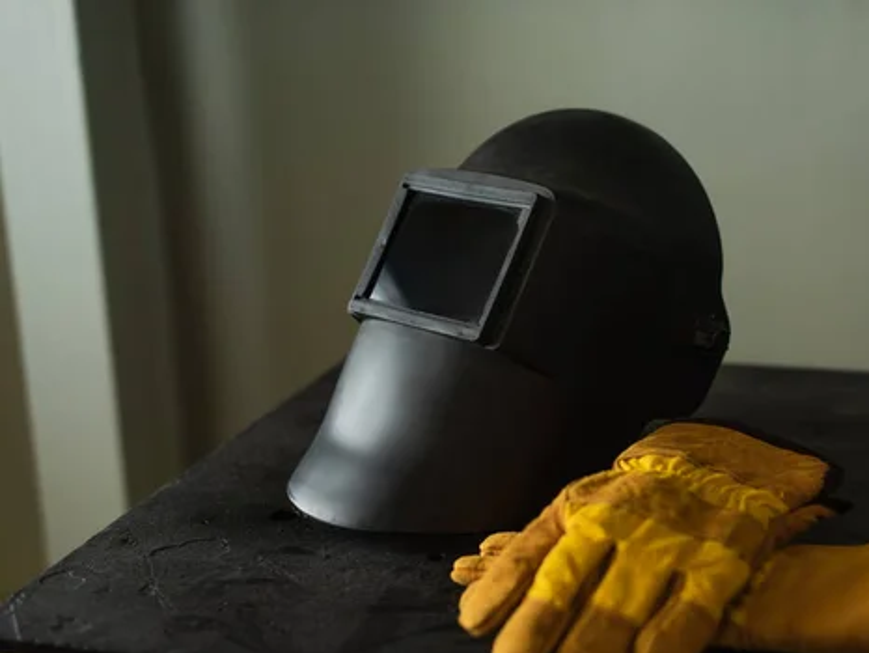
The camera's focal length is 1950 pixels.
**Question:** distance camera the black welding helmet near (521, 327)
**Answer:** Approx. 1307 mm.

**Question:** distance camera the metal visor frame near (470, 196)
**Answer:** Approx. 1339 mm.

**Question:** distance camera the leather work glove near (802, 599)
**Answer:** Approx. 1178 mm.

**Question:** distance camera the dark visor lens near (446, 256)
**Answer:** Approx. 1381 mm.

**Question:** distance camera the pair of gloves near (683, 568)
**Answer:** Approx. 1164 mm.

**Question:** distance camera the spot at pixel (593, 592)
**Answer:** Approx. 1153 mm.

